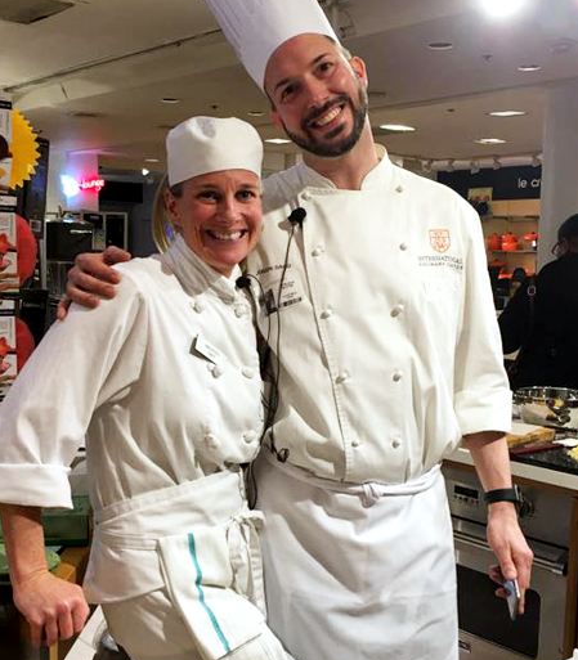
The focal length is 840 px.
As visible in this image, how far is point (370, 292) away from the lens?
1.56 m

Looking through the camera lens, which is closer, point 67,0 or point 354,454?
point 354,454

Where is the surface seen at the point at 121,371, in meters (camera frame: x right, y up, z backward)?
(-0.26, -0.06, -1.31)

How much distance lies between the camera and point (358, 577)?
59.8 inches

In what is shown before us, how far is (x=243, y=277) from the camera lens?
60.5 inches

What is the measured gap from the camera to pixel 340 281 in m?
1.56

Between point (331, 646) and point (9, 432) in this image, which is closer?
point (9, 432)

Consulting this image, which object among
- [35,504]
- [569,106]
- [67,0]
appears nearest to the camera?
[35,504]

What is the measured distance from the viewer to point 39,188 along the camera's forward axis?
6019 millimetres

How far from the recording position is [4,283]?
10.4 feet

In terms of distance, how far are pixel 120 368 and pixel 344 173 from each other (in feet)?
2.02

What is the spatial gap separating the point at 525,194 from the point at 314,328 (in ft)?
41.1

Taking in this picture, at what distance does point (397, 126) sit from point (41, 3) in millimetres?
4840

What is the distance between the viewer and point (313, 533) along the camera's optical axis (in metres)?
1.51

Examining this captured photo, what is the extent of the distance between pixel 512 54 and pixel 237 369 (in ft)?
14.7

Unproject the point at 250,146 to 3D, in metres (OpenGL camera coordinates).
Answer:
(-0.07, 0.32, -1.44)

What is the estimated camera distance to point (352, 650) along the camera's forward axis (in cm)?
151

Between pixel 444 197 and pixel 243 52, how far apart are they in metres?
0.50

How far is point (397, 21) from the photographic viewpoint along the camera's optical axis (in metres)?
4.66

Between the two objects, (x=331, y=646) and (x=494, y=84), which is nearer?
(x=331, y=646)

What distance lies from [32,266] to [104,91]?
4.13 m

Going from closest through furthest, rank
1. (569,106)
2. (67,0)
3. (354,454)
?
(354,454) < (67,0) < (569,106)

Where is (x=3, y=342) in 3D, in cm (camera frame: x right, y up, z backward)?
(-109, -5, -317)
